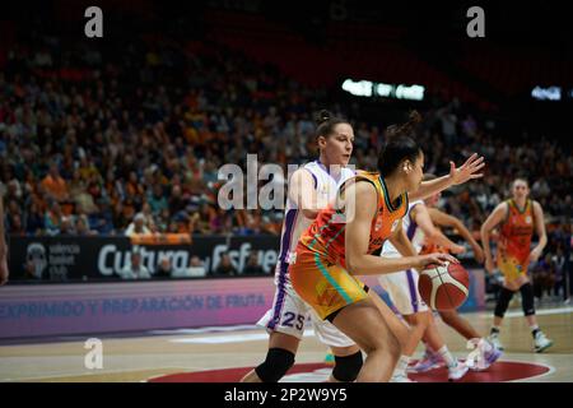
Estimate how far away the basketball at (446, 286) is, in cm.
537.1
